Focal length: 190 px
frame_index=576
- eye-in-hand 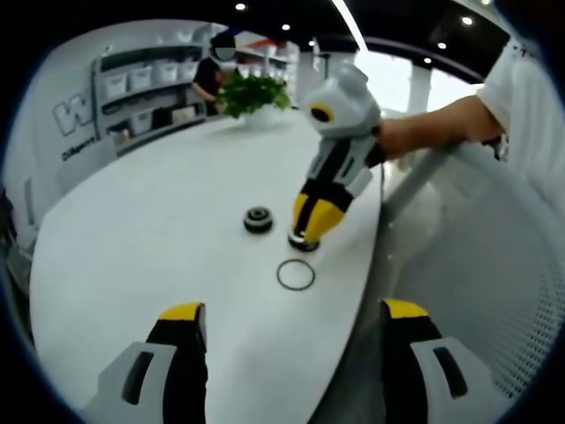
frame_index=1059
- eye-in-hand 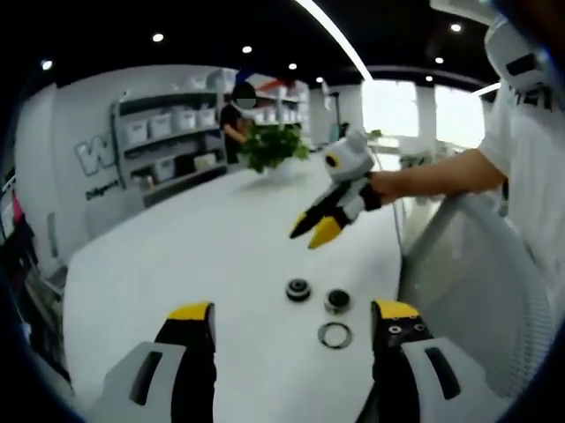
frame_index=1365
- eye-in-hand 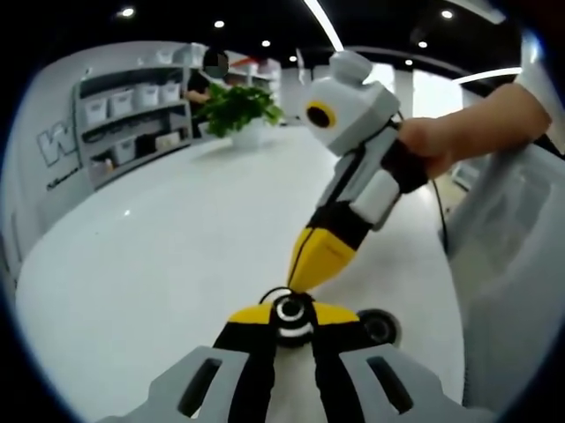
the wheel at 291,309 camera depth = 119 millimetres
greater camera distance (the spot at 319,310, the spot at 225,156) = The spot at 225,156
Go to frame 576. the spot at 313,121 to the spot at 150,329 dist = 293 millimetres
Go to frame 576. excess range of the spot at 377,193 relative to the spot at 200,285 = 180 millimetres
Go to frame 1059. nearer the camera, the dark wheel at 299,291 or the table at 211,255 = The dark wheel
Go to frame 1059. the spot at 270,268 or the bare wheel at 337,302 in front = The bare wheel at 337,302
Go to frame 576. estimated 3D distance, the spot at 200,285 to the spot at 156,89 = 2485 millimetres
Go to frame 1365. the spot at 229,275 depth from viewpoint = 174 millimetres
